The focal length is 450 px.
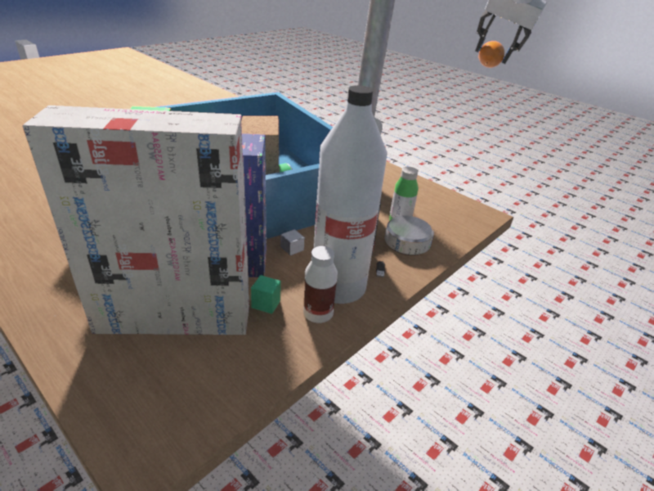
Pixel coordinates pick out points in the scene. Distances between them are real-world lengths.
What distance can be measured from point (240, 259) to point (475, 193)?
2.39 m

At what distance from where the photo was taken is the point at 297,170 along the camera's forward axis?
778 millimetres

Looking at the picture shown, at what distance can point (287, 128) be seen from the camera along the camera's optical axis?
1100 millimetres

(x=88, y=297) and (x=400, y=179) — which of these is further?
(x=400, y=179)

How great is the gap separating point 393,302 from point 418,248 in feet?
0.45

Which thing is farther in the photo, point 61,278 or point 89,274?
point 61,278

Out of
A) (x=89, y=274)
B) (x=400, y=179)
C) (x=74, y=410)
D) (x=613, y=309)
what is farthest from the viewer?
(x=613, y=309)

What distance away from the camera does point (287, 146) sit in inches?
44.33

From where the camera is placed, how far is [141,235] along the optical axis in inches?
20.45

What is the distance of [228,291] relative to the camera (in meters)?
0.58

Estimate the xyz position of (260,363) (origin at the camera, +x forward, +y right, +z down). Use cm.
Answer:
(58.7, -8.7, 15.4)

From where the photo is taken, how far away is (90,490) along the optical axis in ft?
3.90

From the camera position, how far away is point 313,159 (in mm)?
1034

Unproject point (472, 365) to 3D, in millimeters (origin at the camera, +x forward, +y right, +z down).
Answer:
(1622, 522, 431)

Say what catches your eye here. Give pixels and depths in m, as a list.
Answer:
- bottle (320,286): 0.613 m
- can (409,235): 0.794 m
- box (148,215): 0.505 m
- block (266,294): 0.642 m

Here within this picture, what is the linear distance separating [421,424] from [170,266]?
1129 mm

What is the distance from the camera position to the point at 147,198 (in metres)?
0.49

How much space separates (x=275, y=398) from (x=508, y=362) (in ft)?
4.38
